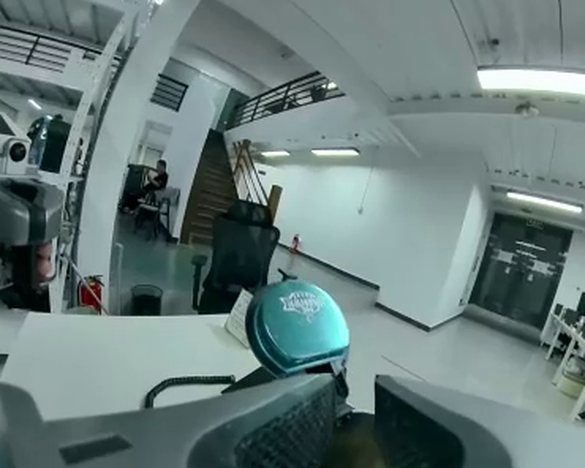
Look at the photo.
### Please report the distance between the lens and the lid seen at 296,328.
about 17 centimetres

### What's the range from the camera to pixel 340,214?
about 475 centimetres

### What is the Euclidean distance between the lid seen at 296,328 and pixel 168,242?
about 404 centimetres

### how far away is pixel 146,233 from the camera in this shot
about 388 centimetres

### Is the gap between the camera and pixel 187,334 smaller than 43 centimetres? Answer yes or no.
no

